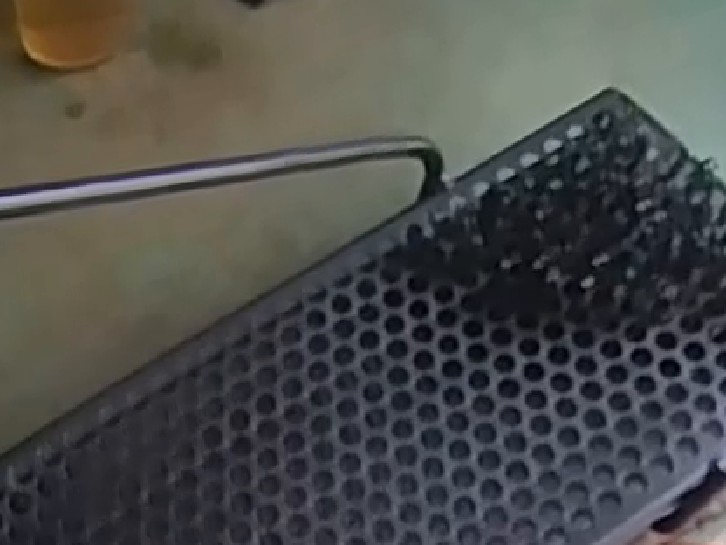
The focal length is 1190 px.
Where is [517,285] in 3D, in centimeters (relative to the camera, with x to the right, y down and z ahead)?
(5.6, 0.6, 47.2)

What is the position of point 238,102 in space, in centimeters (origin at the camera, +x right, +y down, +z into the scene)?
(-6.4, -8.3, 59.4)

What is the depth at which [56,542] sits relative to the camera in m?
0.40

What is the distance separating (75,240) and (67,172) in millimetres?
41

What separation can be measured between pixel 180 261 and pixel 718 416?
0.760ft

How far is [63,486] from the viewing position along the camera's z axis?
41.0 centimetres

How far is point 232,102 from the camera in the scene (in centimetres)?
59.3

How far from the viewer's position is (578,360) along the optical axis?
0.46m

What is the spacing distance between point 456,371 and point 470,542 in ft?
0.21

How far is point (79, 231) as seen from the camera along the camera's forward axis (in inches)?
21.57

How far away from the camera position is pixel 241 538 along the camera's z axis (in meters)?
0.41

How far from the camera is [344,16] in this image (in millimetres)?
623

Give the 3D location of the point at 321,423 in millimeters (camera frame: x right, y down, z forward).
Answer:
(-16, 55, 431)

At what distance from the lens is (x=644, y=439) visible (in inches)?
17.41

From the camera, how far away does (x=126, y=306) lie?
0.52 m

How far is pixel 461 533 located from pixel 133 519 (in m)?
0.11

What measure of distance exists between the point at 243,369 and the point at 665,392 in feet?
0.50

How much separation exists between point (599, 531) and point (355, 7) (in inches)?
12.27
